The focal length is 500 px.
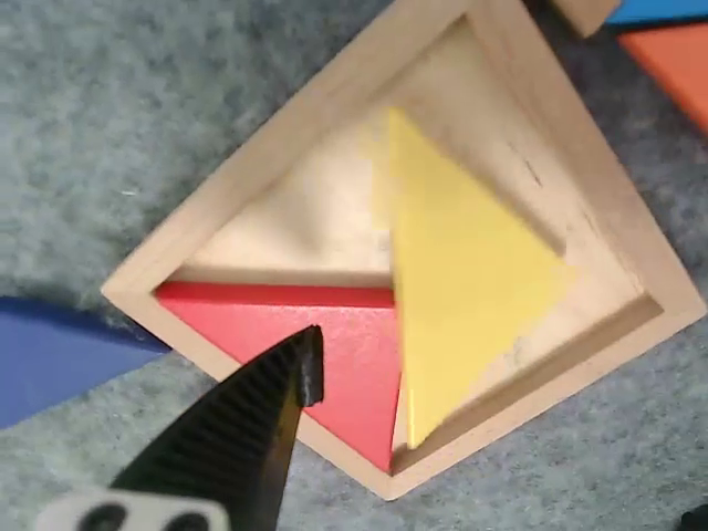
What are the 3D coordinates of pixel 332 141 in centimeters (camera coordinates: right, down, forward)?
(-0.8, -3.2, 12.6)

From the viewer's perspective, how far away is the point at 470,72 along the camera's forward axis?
0.120 metres

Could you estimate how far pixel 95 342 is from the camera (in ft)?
0.469

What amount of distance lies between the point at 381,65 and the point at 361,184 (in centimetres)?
3.0

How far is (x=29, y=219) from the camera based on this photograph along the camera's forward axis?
136 mm

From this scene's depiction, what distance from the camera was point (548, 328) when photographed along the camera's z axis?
0.512 ft

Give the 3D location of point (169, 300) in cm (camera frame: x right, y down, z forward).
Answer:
(-5.4, 0.9, 13.8)

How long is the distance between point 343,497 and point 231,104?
14.8 cm

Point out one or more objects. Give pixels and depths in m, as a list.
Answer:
- tray [266,166]: 0.124 m

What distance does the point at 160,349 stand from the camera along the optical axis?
0.148 metres

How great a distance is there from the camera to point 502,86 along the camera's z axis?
0.398ft

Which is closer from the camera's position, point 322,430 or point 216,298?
point 216,298

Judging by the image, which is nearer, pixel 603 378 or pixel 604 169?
pixel 604 169

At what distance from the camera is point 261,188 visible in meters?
0.129

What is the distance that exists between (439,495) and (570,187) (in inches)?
5.01

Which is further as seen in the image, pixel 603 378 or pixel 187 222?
pixel 603 378

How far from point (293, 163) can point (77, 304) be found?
0.260 ft

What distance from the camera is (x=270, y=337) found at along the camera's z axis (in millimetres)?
145
